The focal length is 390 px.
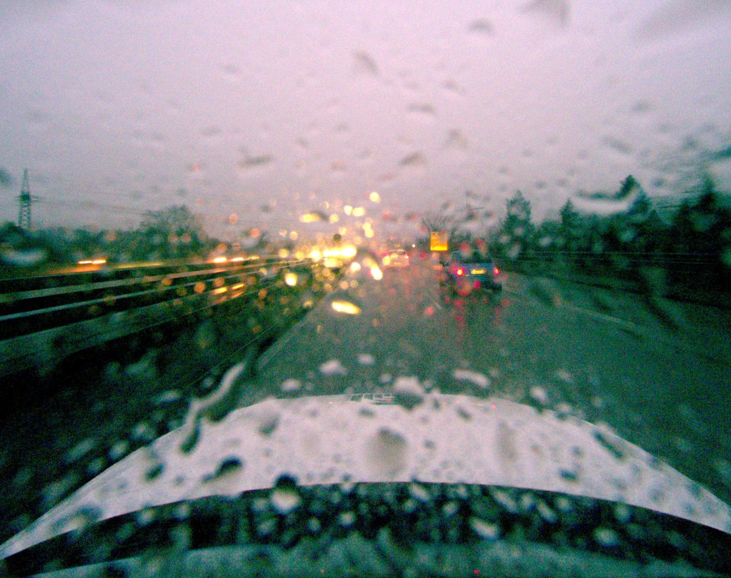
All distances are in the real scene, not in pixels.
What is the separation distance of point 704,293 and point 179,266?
43.7 ft

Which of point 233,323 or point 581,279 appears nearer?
point 233,323

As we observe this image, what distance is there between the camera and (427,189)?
68.5 m

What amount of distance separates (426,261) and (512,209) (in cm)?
5967

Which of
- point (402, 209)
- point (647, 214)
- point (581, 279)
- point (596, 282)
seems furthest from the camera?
point (402, 209)

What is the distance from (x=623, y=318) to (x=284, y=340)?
22.6 feet

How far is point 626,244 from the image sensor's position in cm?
2078

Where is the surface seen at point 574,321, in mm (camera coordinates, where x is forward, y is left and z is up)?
(7789, -4190, -630)

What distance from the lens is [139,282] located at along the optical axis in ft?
24.8

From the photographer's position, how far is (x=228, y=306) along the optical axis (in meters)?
6.73

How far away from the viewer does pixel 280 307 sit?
9.66m

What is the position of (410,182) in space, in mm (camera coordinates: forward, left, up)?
(68432, -8032, 19040)

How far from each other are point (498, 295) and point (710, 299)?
5.36m

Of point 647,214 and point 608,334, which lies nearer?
point 608,334

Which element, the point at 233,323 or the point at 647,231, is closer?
the point at 233,323

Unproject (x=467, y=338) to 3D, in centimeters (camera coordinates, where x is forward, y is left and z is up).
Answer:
(1165, -302, -143)

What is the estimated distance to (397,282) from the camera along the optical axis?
86.0 ft

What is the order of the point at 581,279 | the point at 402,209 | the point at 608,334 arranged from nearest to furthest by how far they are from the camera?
the point at 608,334 → the point at 581,279 → the point at 402,209

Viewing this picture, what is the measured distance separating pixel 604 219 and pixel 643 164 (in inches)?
151

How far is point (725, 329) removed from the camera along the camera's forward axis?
22.0 feet

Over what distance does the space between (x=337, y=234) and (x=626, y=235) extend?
22.1 m

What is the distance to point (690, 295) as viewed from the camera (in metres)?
10.8

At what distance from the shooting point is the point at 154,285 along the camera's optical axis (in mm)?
7440
